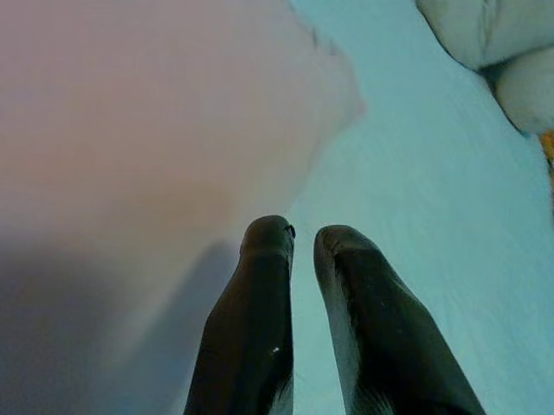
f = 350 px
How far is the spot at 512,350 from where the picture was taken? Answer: 17.5 inches.
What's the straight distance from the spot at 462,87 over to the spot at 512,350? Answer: 22.5 inches.
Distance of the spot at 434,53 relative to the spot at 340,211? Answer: 23.7 inches.
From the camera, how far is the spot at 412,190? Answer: 18.0 inches.
